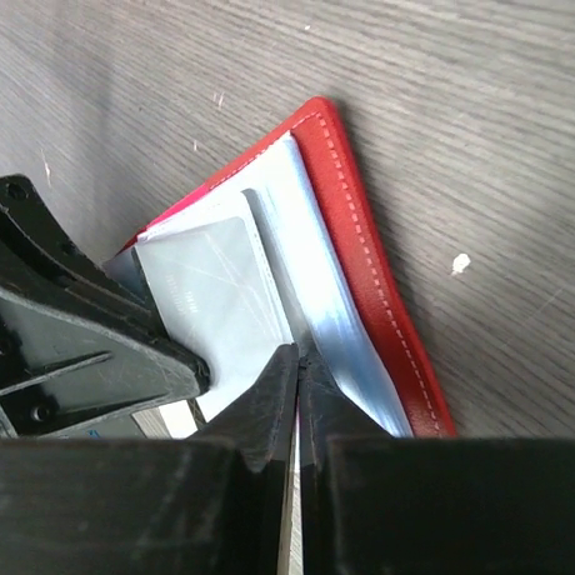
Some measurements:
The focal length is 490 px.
fingertip distance (the red cover at pixel <314, 125>) (inches): 2.7
